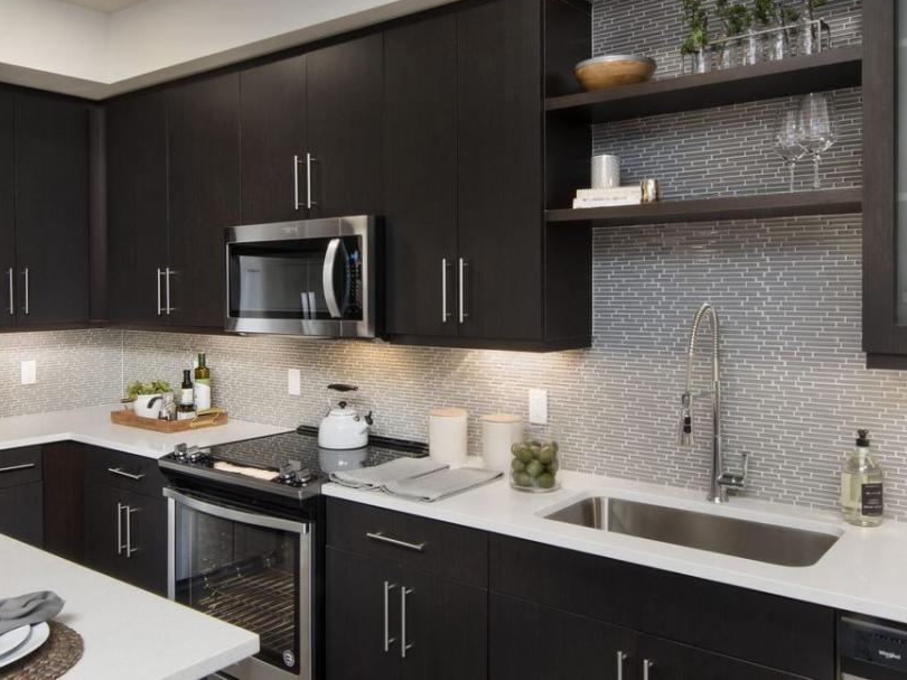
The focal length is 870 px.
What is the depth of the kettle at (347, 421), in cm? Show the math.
Edges: (343, 383), (343, 450)
Real span ≈ 23.9 cm
Apparent span = 450 - 383 = 67 px
Distance from the camera = focal length · real span / apparent span = 870 · 23.9 / 67 = 310.3 cm
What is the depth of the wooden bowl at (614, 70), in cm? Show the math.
Edges: (575, 76), (656, 64)
Real span ≈ 22.6 cm
Apparent span = √((656 - 575)² + (76 - 64)²) = 82 px
Distance from the camera = focal length · real span / apparent span = 870 · 22.6 / 82 = 239.8 cm
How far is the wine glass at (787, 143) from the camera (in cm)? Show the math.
Edges: (785, 110), (796, 188)
Real span ≈ 19.5 cm
Apparent span = √((796 - 785)² + (188 - 110)²) = 79 px
Distance from the camera = focal length · real span / apparent span = 870 · 19.5 / 79 = 214.7 cm
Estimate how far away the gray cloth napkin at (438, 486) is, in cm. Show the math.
Edges: (386, 488), (502, 476)
Real span ≈ 33.7 cm
Apparent span = √((502 - 386)² + (488 - 476)²) = 117 px
Distance from the camera = focal length · real span / apparent span = 870 · 33.7 / 117 = 250.6 cm
